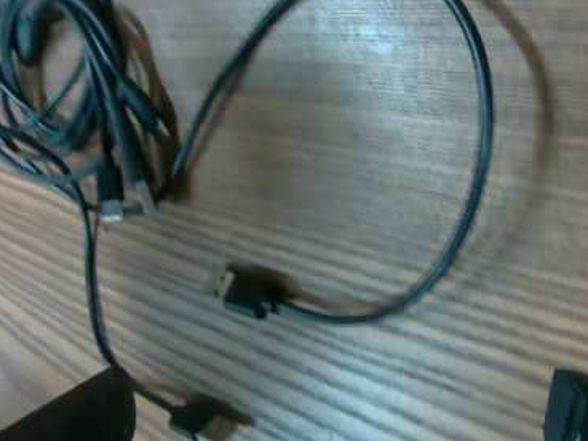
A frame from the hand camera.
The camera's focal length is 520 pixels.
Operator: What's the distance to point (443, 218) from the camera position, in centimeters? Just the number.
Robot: 14.9
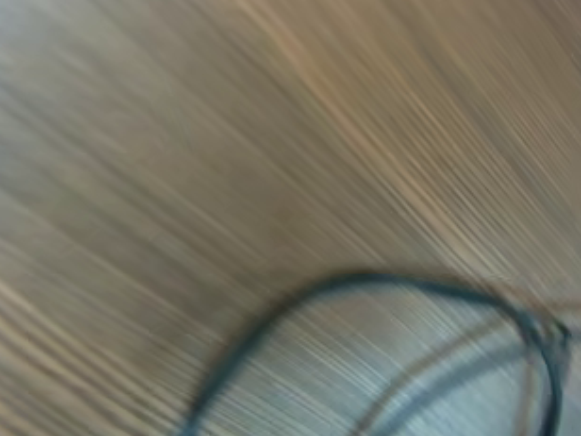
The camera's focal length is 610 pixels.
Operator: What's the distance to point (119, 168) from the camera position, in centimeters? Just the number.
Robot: 21.7
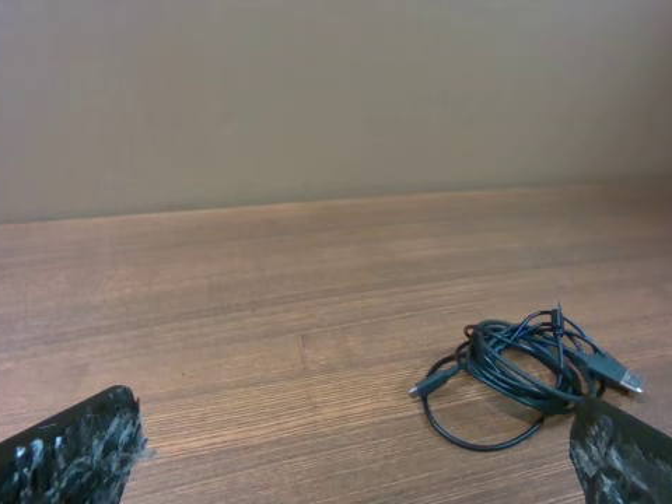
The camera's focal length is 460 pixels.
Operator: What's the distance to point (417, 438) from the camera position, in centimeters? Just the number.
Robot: 29.7
